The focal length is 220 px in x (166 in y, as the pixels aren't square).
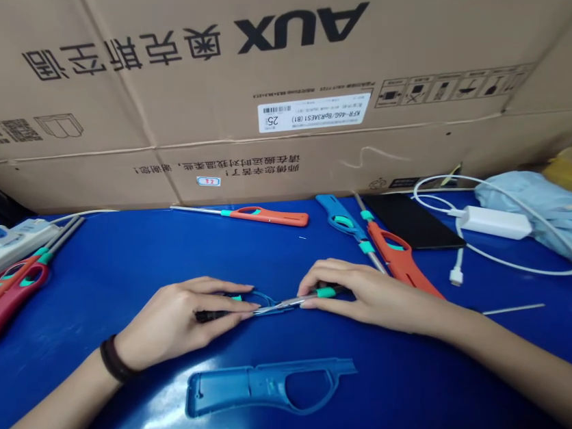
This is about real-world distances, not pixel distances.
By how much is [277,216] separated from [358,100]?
24.3 centimetres

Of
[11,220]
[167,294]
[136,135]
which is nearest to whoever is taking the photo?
[167,294]

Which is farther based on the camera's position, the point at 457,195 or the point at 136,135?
the point at 457,195

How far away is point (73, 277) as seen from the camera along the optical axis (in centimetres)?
27.4

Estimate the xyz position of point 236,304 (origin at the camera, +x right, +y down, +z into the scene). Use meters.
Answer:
(-0.052, 0.123, 0.228)

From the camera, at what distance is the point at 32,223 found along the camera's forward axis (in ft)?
1.06

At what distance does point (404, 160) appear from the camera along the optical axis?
41.7cm

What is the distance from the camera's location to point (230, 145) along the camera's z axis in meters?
0.33

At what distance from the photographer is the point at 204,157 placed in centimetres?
34.0

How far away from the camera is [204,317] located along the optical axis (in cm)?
23.7

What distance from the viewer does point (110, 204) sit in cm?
39.8

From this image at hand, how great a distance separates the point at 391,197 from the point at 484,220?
5.93 inches

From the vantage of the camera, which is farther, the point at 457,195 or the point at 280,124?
the point at 457,195

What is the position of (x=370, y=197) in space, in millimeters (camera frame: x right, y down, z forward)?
(168, -48, 511)

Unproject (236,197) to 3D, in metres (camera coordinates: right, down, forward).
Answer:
(-0.104, -0.047, 0.442)

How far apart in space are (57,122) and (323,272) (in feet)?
1.47

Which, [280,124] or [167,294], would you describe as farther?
[280,124]

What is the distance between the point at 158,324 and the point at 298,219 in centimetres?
27.1

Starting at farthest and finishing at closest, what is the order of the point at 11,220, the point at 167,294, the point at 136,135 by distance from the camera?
the point at 11,220, the point at 136,135, the point at 167,294

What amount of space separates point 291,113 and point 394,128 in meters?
0.16

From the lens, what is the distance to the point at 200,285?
0.22 m

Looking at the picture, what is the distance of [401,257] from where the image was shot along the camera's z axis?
0.33m

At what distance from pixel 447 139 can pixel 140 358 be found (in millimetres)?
528
